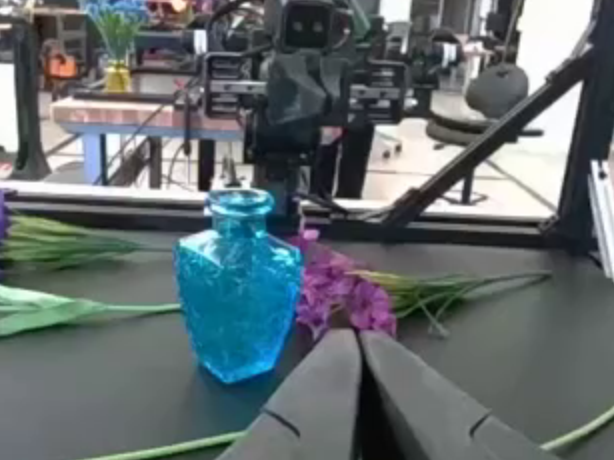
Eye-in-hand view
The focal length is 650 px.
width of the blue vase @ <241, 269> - 8.2 centimetres
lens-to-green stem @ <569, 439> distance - 40.8 centimetres
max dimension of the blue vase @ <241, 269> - 13.1 centimetres
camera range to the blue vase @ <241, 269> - 41.9 centimetres
